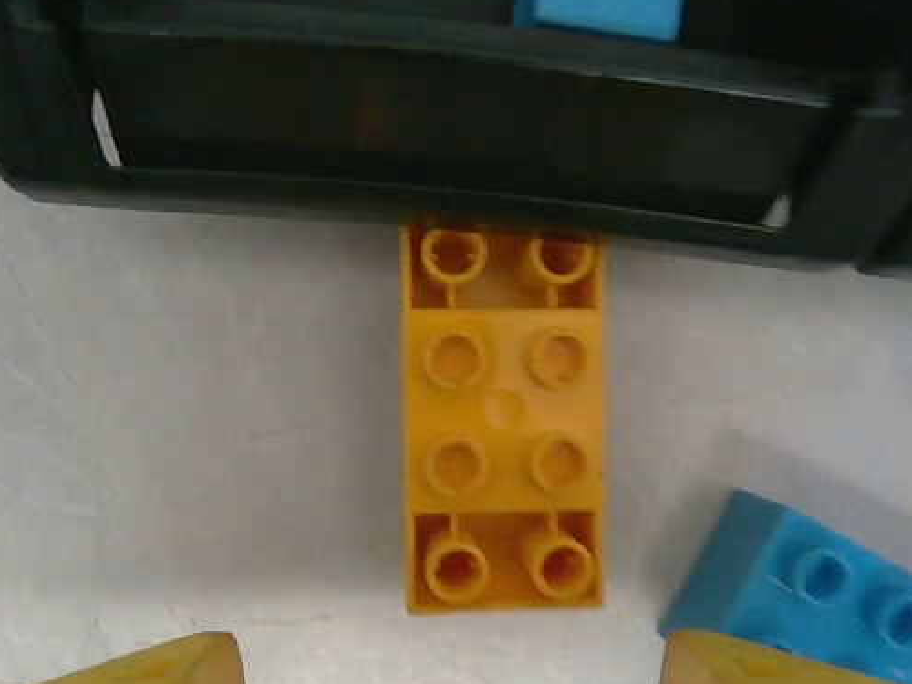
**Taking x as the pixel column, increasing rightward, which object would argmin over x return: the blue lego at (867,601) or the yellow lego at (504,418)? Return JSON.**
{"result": "the yellow lego"}

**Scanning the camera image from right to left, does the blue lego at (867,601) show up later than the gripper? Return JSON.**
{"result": "no"}

